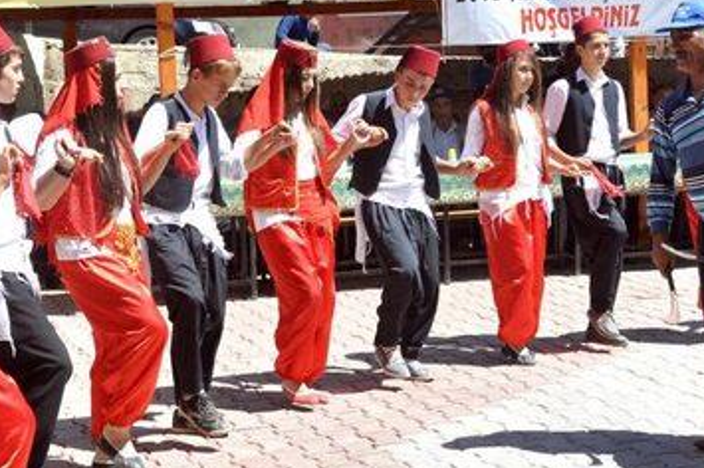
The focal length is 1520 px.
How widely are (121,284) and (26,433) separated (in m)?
1.24

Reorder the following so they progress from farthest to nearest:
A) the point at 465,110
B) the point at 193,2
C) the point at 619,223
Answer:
the point at 465,110, the point at 193,2, the point at 619,223

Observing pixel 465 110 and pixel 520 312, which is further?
pixel 465 110

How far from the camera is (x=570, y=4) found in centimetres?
1223

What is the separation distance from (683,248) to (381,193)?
2.07 m

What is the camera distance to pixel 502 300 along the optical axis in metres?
8.83

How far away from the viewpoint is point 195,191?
23.7 ft

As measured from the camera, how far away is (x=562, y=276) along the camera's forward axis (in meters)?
12.2

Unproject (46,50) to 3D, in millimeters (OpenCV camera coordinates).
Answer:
(-2938, -1767, 14743)

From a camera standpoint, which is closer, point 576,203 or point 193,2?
point 576,203

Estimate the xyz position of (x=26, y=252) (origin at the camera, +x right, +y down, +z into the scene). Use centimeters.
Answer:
(-126, 7, 595)

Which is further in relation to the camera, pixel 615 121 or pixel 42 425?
pixel 615 121

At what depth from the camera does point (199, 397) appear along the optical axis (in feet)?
23.8

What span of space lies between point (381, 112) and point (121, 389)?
2667 mm

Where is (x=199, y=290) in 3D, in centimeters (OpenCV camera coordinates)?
(-71, 26, 712)

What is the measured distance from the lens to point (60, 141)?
6.02 metres

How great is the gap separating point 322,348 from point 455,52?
34.7 ft

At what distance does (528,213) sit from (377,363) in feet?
4.10

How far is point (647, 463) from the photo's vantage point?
21.2 feet

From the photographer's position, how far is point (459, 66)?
1519cm

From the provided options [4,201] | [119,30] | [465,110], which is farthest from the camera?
[119,30]

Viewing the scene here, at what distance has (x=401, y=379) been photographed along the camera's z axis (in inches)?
334

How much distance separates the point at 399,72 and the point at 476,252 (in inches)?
178
